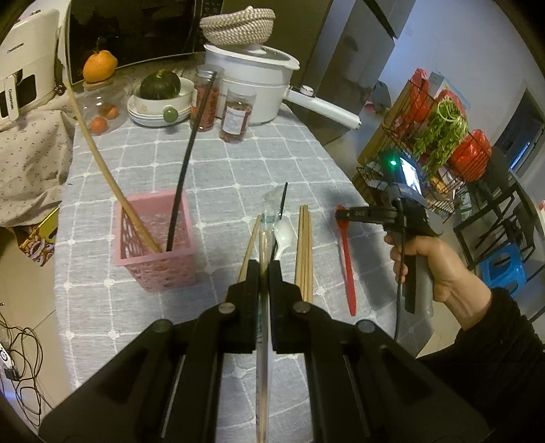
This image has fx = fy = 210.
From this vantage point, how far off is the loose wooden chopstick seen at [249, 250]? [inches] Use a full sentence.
The camera is separated from the loose wooden chopstick seen at [249, 250] by 11.4 in.
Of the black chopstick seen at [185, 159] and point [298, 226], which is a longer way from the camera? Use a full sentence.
Of the black chopstick seen at [185, 159] and point [298, 226], the more distant from the viewpoint is point [298, 226].
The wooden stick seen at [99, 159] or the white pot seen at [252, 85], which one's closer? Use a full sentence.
Of the white pot seen at [252, 85] and the wooden stick seen at [99, 159], the lower depth value goes to the wooden stick.
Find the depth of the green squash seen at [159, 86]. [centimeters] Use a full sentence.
Seen from the camera, the green squash seen at [159, 86] lies at a depth of 34.9 cm.
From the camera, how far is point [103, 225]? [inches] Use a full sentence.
In camera coordinates, point [103, 225] has a depth of 9.7 in.
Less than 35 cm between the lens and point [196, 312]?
yes
